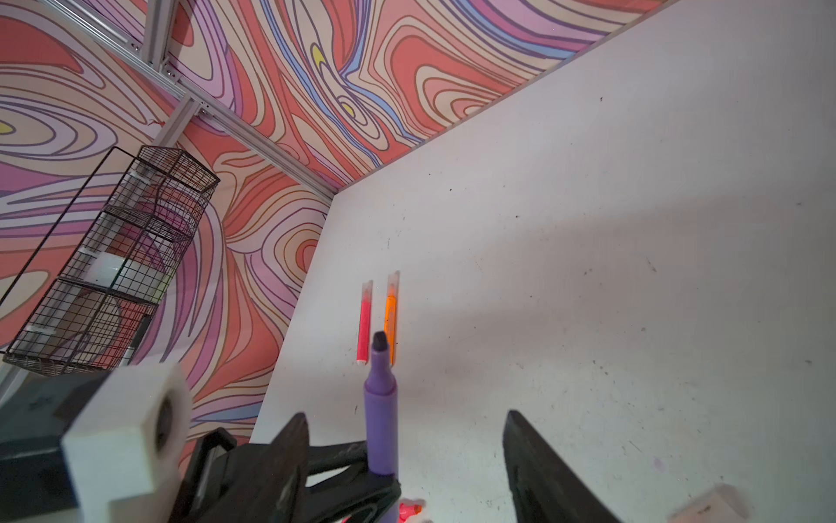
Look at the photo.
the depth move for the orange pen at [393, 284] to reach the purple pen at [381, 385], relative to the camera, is closer
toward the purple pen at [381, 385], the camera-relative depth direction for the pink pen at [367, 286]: closer
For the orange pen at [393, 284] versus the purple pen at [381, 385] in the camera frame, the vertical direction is up.
